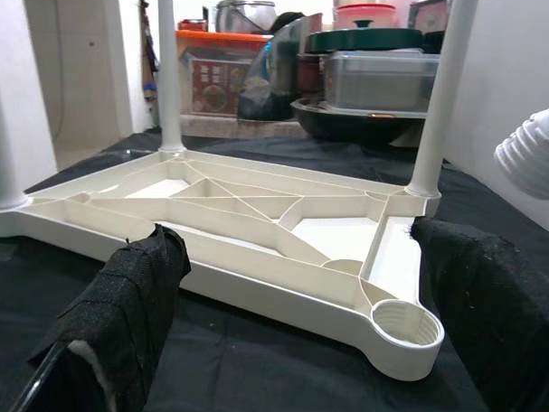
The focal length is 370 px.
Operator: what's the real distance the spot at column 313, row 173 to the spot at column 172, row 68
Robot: 11.3 inches.
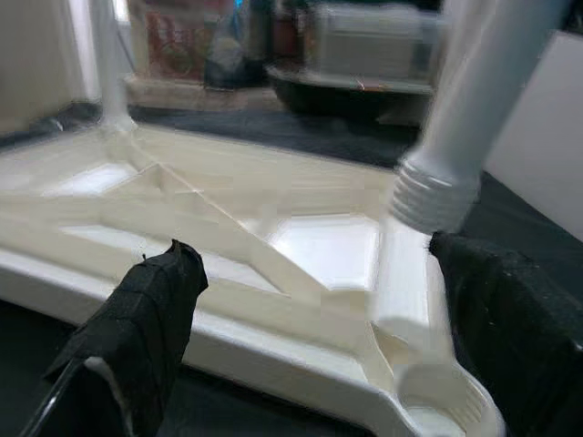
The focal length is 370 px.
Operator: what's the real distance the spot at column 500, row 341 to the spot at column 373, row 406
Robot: 5.2 inches.
